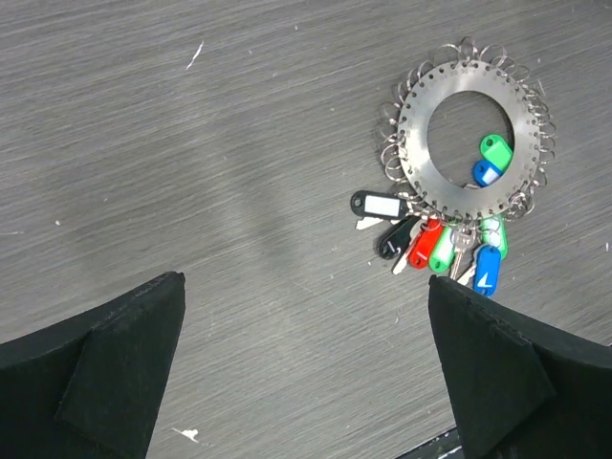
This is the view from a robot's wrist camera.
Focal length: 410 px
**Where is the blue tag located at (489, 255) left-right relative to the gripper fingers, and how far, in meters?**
Just about 0.160 meters to the right.

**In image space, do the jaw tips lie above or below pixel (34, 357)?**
The jaw tips appear above pixel (34, 357) in the frame.

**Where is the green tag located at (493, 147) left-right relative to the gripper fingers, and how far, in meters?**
Just about 0.165 meters to the right.

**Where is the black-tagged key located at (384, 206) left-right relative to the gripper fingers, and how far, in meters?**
Just about 0.063 meters to the right.

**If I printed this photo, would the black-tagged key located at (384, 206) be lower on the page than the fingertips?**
No.

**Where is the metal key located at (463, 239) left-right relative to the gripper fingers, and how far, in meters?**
Just about 0.137 meters to the right.

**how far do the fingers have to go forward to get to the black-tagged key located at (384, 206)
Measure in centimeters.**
15.6 centimeters forward.

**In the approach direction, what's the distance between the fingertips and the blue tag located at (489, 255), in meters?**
The blue tag located at (489, 255): 0.137 meters.

